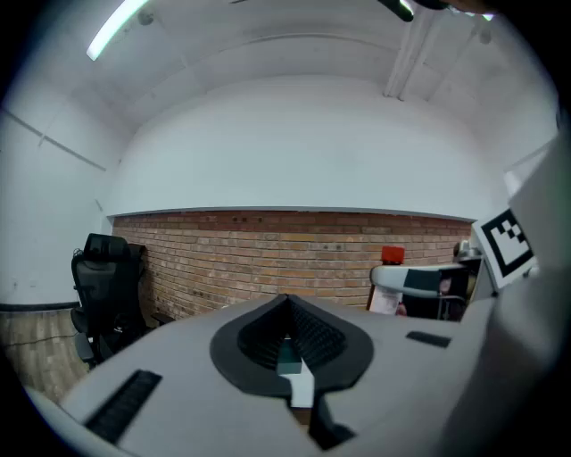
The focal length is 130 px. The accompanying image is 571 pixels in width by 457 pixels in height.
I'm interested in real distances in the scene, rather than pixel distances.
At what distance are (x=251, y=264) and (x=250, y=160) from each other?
732 millimetres

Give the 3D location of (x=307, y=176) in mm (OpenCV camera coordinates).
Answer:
(133, -324, 801)

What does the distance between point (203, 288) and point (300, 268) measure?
76.6cm

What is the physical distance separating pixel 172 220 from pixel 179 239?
0.230 metres

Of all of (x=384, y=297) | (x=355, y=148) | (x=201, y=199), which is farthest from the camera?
(x=201, y=199)

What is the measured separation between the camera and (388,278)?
0.115m

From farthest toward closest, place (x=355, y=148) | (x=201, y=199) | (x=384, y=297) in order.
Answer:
(x=201, y=199)
(x=355, y=148)
(x=384, y=297)

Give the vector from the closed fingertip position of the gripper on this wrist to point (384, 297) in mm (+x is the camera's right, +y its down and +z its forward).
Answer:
(103, 25, 13)

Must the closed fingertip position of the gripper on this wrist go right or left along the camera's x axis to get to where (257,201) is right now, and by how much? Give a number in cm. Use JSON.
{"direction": "left", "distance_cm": 18.4}

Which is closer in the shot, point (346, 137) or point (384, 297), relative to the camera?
point (384, 297)

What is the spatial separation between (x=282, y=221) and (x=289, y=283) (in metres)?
0.417

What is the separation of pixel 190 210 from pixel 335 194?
105.6cm

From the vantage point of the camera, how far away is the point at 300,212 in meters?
0.919

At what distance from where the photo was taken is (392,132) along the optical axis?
773mm

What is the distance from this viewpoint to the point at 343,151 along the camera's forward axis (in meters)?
0.798

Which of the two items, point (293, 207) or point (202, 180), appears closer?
point (293, 207)

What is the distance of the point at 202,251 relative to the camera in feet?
3.157

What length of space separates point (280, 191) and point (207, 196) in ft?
1.739

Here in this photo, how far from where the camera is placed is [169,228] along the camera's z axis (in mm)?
1049

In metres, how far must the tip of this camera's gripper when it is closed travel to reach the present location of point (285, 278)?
0.796

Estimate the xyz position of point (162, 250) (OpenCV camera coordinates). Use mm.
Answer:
(-1184, 212, 1024)

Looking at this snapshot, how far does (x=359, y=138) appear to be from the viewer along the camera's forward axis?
79.8 centimetres

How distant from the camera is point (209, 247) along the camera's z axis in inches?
37.75

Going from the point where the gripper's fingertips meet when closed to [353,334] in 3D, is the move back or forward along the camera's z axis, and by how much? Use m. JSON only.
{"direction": "back", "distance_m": 0.059}

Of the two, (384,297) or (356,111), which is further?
(356,111)

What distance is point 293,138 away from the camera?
861 mm

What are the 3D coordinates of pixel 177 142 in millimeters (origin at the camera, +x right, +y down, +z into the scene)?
(-1138, -909, 1051)
